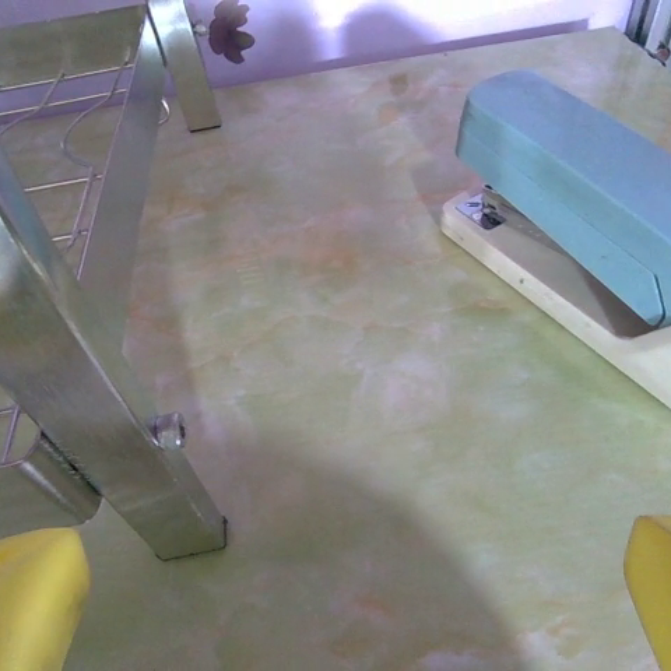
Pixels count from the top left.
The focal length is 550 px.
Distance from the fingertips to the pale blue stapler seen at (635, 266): 0.126 m.
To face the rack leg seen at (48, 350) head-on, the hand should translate 0.054 m to the left and 0.030 m up.
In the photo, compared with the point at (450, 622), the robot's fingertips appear higher.
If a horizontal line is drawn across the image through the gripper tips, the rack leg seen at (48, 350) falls above it.
